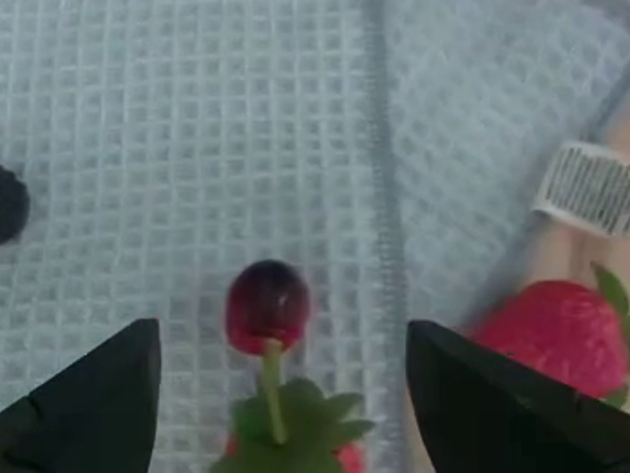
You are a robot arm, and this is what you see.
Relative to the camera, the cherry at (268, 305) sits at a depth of 0.14 m.
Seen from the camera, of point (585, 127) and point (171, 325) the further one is point (585, 127).
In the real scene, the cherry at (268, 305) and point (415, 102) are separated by 0.08 m, point to point.
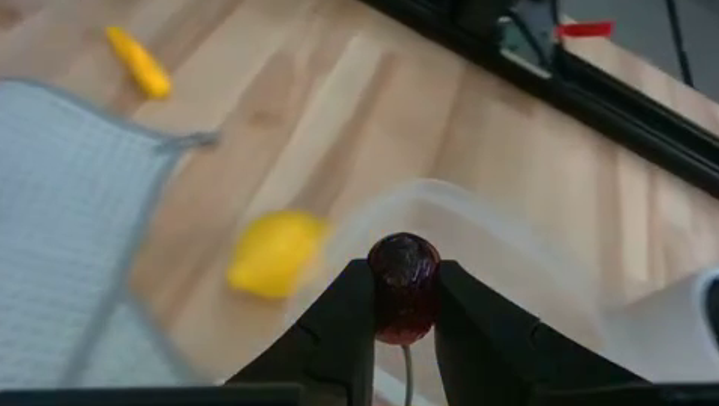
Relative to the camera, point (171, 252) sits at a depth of 0.25 m.
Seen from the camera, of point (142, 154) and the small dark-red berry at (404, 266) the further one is point (142, 154).
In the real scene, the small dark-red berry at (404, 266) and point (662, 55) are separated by 3.17 m, point to point.
